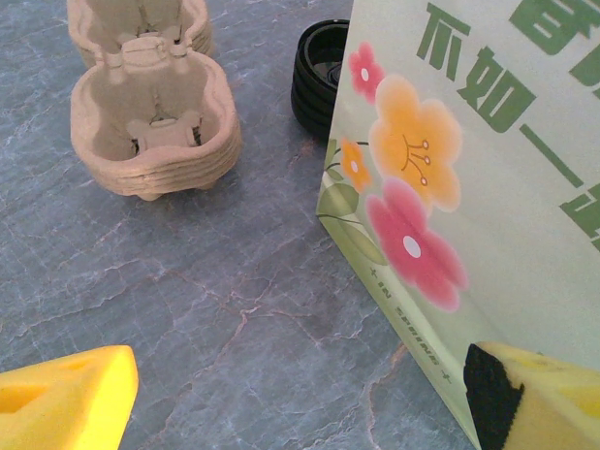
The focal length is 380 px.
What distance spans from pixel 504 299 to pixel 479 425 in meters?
0.06

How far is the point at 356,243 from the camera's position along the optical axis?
0.25 meters

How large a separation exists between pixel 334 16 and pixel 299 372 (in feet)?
1.22

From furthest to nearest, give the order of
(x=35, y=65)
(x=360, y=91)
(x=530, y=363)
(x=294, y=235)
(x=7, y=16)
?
(x=7, y=16)
(x=35, y=65)
(x=294, y=235)
(x=360, y=91)
(x=530, y=363)

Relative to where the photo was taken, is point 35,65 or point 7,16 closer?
point 35,65

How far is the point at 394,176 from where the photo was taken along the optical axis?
0.550 ft

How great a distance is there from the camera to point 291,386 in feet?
0.79

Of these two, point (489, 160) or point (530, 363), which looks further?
point (489, 160)

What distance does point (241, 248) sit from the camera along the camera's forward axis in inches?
11.09

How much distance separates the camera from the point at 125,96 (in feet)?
0.90

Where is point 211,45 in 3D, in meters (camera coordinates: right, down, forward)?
(-0.074, -0.150, 0.315)

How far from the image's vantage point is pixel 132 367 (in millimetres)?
96

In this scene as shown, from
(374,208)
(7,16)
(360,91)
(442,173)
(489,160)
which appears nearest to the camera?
(489,160)

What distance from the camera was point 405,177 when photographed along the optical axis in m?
0.16

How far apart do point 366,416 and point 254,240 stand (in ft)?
0.46

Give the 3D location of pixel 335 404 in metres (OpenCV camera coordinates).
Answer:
(0.022, 0.112, 0.237)

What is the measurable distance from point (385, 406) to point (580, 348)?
149mm

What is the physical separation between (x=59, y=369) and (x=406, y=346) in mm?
220

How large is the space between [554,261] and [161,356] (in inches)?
8.76

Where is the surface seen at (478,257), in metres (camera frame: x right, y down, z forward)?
(0.064, 0.012, 0.138)

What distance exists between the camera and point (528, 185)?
0.10 meters

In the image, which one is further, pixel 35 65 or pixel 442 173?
pixel 35 65

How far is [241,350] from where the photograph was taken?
24.8cm
